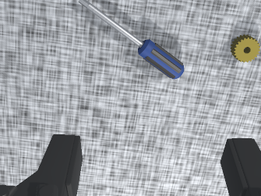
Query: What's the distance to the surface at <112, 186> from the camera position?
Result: 0.408 m.
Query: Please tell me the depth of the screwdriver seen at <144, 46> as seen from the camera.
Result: 0.306 m.
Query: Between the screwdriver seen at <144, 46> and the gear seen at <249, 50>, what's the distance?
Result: 0.111 m.
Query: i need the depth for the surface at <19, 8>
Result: 0.304 m.
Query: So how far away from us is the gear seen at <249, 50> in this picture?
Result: 0.320 m.
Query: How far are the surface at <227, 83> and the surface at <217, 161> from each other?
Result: 0.107 m.
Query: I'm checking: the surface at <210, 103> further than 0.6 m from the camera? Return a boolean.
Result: False
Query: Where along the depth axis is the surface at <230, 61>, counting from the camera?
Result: 0.335 m.
